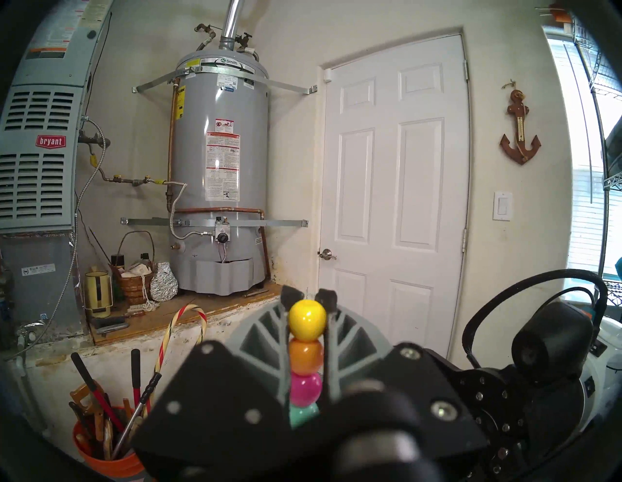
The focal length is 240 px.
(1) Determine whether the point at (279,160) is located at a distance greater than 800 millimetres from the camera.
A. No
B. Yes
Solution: B
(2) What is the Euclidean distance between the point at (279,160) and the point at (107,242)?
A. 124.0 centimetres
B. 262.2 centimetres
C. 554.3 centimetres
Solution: A
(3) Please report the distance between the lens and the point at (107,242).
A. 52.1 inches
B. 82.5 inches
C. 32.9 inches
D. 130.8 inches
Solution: A
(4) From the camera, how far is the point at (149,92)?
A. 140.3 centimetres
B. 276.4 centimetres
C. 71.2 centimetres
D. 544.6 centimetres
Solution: A
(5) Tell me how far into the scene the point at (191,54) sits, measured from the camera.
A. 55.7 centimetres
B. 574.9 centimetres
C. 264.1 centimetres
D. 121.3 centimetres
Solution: D
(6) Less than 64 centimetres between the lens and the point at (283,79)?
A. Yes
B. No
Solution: B
